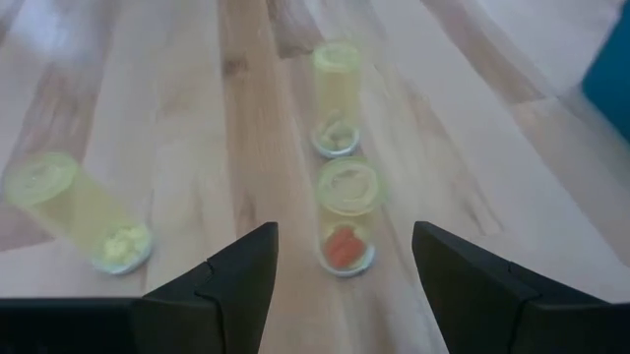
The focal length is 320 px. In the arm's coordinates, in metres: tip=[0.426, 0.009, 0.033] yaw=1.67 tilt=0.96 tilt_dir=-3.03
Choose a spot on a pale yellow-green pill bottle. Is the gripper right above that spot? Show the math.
Pale yellow-green pill bottle: pixel (336, 54)
Spot straight below the gripper: (346, 232)
Error right in the picture ~ -0.002 m
Error up in the picture ~ 0.081 m
Picture right, in the arm's axes = (cos(yaw), sin(yaw)) = (cos(1.67), sin(1.67)) = (-0.099, 0.995)
Picture up, in the arm's axes = (-sin(yaw), cos(yaw)) = (-0.995, -0.099)
Move = error right * picture right + error up * picture up = -0.002 * (-0.099, 0.995) + 0.081 * (-0.995, -0.099) = (-0.080, -0.010) m
Target = tip + move = (0.426, 0.009) + (-0.080, -0.010) = (0.346, -0.001) m
Length of the move = sqrt((-0.080)**2 + (-0.010)**2) = 0.081 m
Lined up (within 0.02 m)? 0.081 >= 0.02, so no
